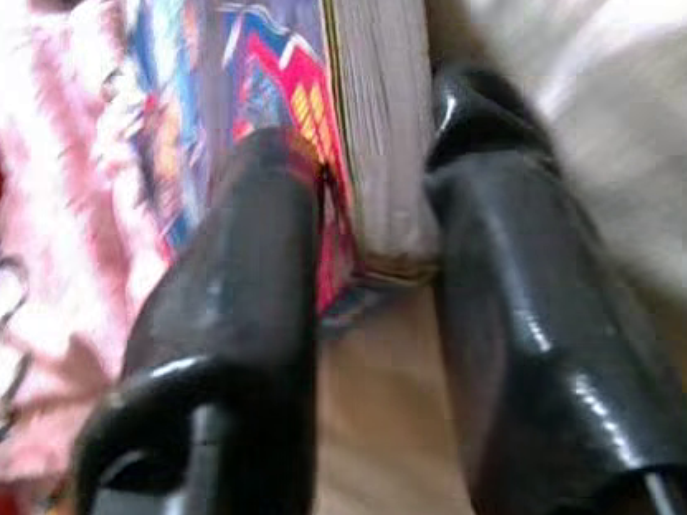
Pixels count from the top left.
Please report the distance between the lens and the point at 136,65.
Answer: Roughly 235 mm.
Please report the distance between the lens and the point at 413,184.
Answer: Roughly 79 mm.
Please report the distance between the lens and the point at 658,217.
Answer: Roughly 73 mm.
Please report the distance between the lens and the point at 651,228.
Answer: Roughly 75 mm.
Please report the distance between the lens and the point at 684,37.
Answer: Roughly 63 mm.
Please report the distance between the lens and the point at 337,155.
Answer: Roughly 80 mm.
